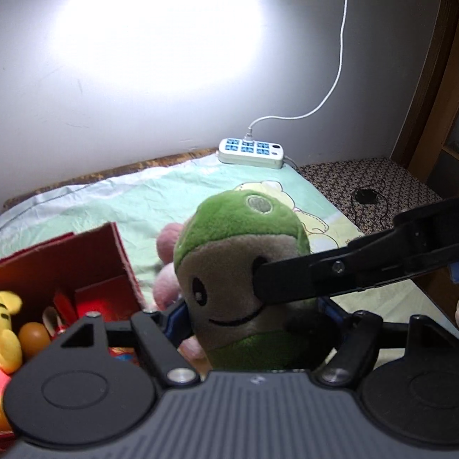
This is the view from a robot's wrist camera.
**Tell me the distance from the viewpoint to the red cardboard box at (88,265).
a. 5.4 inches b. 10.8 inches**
b. 10.8 inches

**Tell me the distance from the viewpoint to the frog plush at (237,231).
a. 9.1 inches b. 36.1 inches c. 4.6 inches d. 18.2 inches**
c. 4.6 inches

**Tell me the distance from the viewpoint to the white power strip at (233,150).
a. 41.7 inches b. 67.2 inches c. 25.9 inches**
c. 25.9 inches

